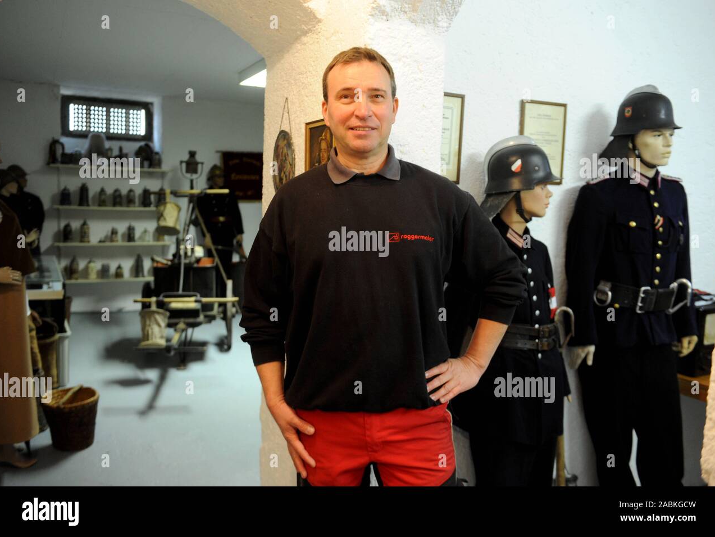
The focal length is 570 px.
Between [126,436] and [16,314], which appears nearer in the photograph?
[16,314]

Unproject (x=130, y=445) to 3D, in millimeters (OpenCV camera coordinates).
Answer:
(-1410, 1094, 3558)

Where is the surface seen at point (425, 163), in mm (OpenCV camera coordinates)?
(224, -344, 1885)

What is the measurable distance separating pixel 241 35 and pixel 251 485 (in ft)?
7.31

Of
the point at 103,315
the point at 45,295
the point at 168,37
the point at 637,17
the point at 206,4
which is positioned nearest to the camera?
the point at 206,4

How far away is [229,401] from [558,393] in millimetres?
2820

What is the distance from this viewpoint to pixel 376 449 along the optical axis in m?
1.36

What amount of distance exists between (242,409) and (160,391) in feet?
2.68

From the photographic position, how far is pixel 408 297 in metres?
1.35

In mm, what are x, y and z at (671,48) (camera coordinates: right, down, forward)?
(1517, -1064, 2766)

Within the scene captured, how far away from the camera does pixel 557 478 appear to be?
8.40 ft

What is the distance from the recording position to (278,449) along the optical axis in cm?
225

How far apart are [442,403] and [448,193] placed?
1.74 ft

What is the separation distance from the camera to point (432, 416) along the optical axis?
4.62 ft

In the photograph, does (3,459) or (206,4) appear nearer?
(206,4)

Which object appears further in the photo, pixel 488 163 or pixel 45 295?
pixel 45 295

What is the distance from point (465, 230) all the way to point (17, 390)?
2.57 meters

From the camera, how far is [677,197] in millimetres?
2615

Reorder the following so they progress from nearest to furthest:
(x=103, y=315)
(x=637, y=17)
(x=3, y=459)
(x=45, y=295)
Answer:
(x=637, y=17)
(x=3, y=459)
(x=45, y=295)
(x=103, y=315)

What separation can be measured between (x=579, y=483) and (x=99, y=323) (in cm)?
616

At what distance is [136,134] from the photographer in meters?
8.26

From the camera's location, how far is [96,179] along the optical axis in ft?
26.2

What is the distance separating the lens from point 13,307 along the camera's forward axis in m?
2.87
